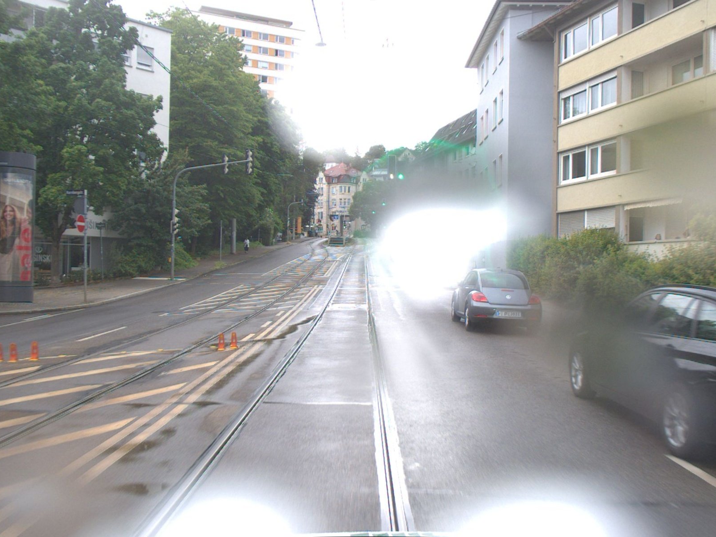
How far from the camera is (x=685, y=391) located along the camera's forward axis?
244 inches

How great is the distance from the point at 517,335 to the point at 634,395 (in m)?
8.82

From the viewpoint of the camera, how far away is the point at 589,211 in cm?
3201

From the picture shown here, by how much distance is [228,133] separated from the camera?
5919 cm

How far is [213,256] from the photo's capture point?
59272mm

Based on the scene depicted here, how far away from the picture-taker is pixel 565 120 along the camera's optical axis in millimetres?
33906

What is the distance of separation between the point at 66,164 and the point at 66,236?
897cm

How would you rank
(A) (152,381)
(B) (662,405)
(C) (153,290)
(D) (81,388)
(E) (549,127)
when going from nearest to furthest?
(B) (662,405) → (D) (81,388) → (A) (152,381) → (C) (153,290) → (E) (549,127)

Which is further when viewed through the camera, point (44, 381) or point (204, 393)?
point (44, 381)

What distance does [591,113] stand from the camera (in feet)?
104

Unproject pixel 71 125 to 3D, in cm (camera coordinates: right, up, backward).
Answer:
(-1329, 634, -3368)

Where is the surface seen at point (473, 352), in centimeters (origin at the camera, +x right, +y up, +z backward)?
(209, -145, -1305)

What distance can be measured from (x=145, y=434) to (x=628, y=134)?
90.4ft

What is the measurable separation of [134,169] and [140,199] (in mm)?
5717

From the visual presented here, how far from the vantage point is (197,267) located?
157 feet

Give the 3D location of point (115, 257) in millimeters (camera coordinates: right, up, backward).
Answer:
(-12497, 521, -37401)

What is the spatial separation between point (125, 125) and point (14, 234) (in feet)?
32.3

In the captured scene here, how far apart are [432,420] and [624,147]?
25.6 metres

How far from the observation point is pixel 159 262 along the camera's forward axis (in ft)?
140

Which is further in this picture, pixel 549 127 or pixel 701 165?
pixel 549 127

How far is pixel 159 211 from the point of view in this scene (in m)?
41.3

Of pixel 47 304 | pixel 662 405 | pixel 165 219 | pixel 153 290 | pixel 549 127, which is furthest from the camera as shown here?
pixel 165 219

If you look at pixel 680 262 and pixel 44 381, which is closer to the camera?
pixel 44 381
